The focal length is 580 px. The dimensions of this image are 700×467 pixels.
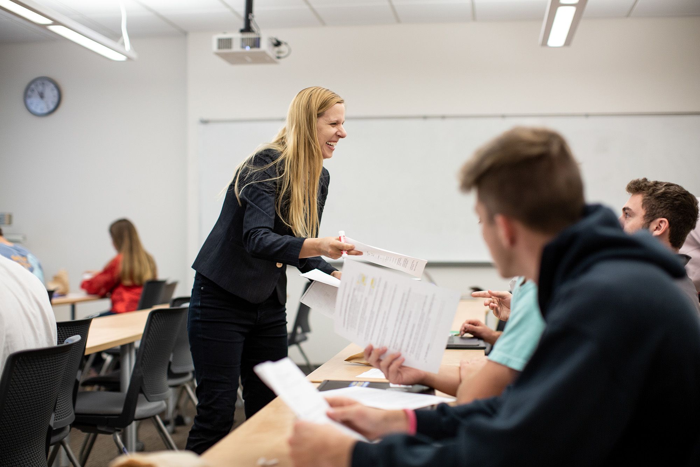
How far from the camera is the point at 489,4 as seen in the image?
4.62 metres

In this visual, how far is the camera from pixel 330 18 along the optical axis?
16.4 feet

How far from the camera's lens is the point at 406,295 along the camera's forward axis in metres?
1.08

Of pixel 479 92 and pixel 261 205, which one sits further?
pixel 479 92

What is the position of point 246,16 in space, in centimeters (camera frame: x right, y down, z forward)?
(-73, -152, 409)

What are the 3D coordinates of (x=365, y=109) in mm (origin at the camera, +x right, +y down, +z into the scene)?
(138, -1097, 5145)

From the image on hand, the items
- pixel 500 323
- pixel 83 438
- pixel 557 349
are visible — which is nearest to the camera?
pixel 557 349

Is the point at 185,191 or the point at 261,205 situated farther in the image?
the point at 185,191

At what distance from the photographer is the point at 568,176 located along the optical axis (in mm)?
760

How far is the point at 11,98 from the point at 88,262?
183 centimetres

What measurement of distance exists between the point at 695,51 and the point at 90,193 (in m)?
5.59

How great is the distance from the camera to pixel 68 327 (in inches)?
83.8

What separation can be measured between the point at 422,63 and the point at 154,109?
257 cm

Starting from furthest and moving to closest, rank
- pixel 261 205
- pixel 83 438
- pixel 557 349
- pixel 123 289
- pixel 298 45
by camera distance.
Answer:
pixel 298 45
pixel 123 289
pixel 83 438
pixel 261 205
pixel 557 349

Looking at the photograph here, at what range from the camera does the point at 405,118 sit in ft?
16.7

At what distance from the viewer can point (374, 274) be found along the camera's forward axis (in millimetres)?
1102

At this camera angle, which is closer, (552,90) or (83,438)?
(83,438)

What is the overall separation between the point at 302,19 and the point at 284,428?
4.55m

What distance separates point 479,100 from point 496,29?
61cm

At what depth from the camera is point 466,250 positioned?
505cm

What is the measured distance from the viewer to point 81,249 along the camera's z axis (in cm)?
570

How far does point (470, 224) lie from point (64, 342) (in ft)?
12.2

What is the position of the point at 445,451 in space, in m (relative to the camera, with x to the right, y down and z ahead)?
(0.11, 0.26, 0.69)
